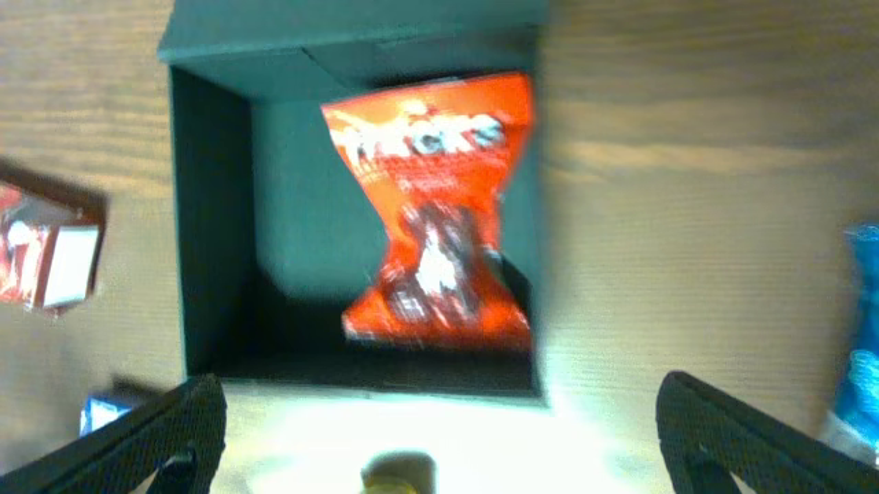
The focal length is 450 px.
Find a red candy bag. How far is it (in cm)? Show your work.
Position in the image: (429, 139)
Endpoints: (425, 86), (449, 345)
Apparent span = √((449 - 425)² + (345 - 86)²) = 260 px
True span ≈ 14.9 cm
Distance = focal length · true span / apparent span = 450 · 14.9 / 260 = 25.8 cm
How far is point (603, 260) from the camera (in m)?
0.279
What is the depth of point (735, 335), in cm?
26.9
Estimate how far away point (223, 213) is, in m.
0.273
